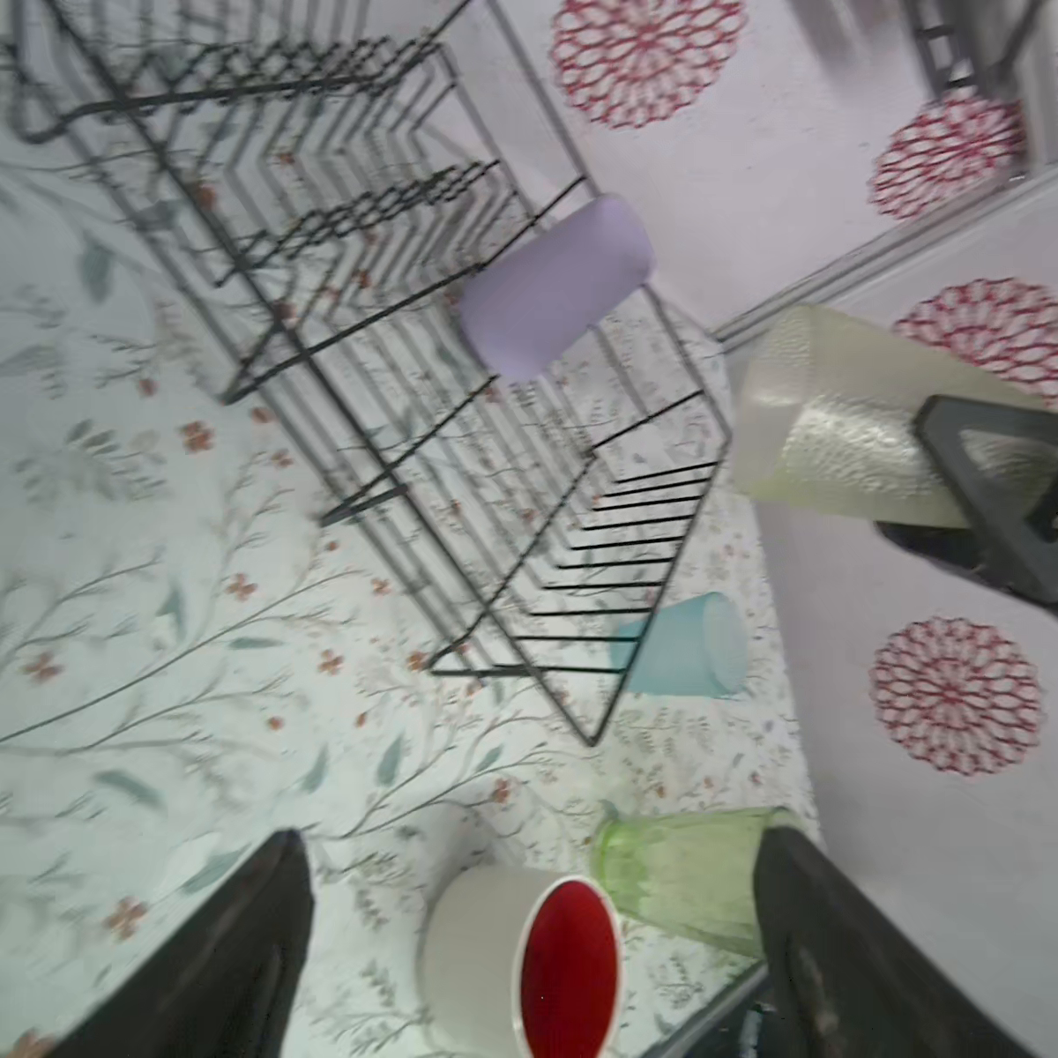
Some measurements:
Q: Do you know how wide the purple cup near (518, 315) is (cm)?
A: 7.6
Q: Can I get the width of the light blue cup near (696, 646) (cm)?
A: 8.4
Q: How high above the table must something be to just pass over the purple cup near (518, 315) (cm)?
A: 15.6
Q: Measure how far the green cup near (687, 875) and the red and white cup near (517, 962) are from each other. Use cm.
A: 14.4
